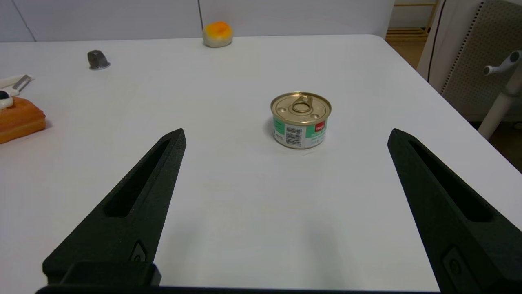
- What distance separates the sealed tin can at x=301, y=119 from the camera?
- Approx. 296 mm
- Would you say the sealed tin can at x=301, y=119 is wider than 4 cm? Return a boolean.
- True
